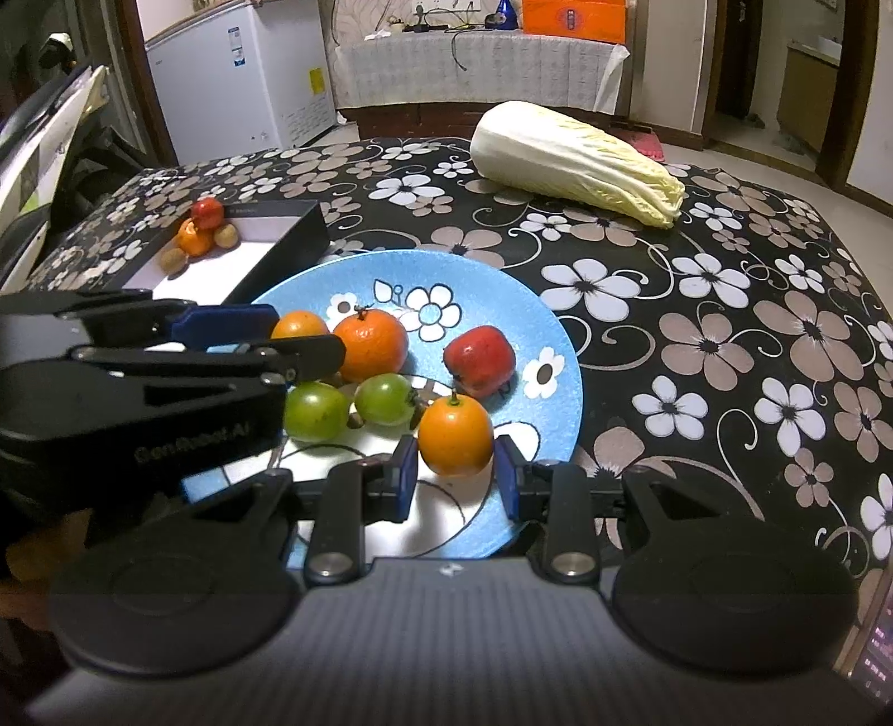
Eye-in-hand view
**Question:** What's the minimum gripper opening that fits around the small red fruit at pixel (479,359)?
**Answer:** 0.032 m

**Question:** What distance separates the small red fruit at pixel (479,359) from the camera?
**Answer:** 0.197 m

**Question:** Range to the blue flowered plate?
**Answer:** 0.258 m

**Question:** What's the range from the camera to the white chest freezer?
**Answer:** 1.399 m

